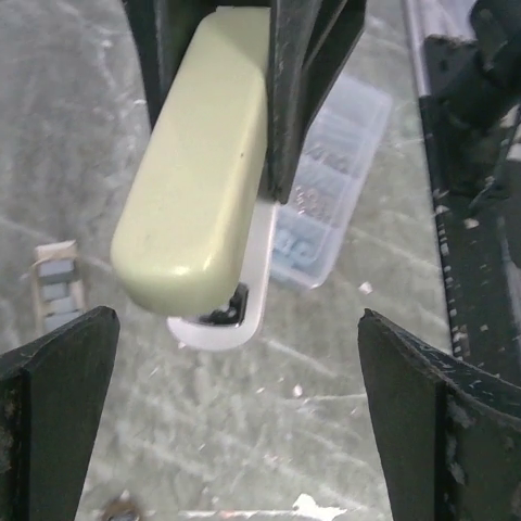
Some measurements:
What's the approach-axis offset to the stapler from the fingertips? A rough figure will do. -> 0.05 metres.
